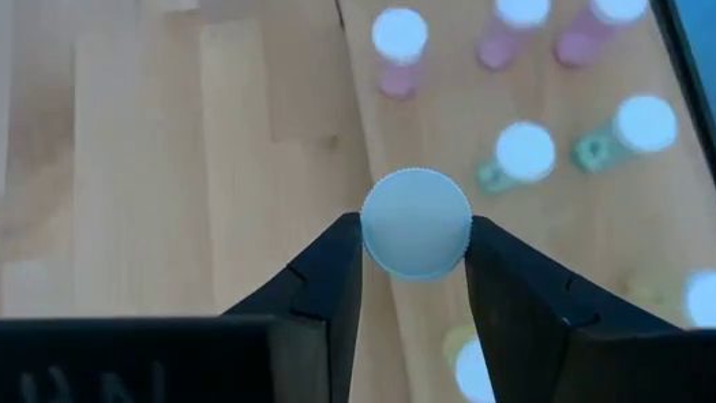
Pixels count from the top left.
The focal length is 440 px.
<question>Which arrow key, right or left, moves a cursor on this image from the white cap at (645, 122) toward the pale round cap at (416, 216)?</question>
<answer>left</answer>
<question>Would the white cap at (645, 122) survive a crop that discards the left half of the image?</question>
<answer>yes</answer>
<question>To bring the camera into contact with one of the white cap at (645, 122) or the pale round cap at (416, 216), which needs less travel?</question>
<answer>the pale round cap</answer>
